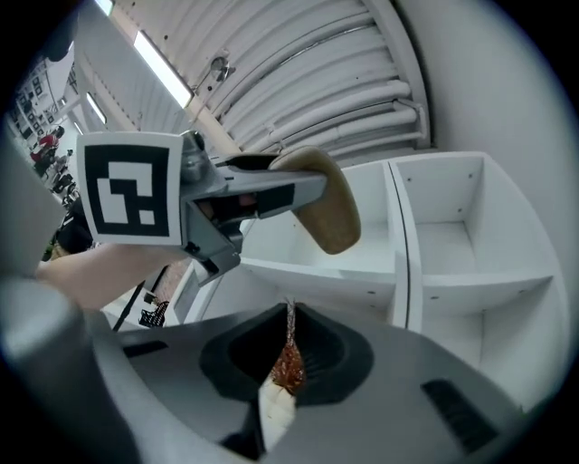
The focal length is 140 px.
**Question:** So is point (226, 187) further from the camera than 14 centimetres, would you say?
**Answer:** No

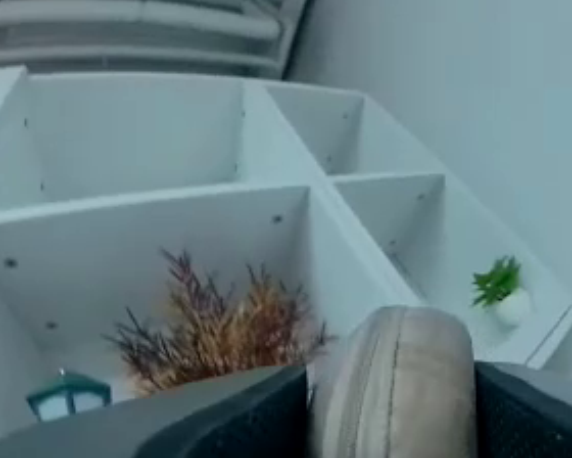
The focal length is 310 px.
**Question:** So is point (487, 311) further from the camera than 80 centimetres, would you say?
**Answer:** No

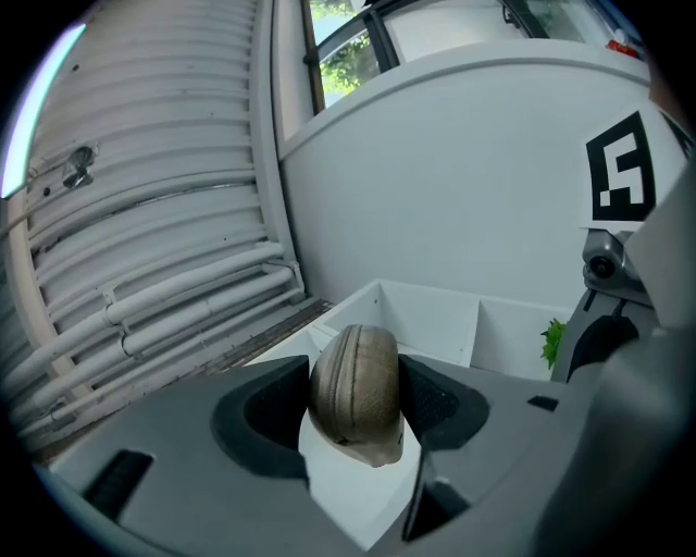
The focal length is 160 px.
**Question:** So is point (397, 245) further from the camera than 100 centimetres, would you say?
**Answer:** No

